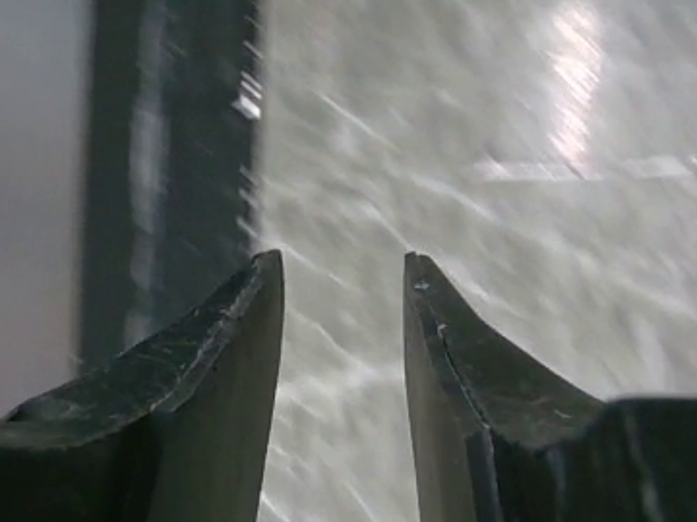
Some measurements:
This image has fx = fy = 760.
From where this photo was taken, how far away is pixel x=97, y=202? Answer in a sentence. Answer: That's 41.5cm.
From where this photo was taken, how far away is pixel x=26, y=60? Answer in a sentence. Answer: That's 45.2cm.
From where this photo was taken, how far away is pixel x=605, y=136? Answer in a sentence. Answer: That's 27.7cm.
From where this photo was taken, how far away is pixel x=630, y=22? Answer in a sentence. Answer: That's 27.1cm.
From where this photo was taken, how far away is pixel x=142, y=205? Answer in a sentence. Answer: That's 39.7cm.
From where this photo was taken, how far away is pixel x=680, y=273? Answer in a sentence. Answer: That's 26.5cm.
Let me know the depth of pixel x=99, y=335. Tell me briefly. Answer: About 41.3cm.
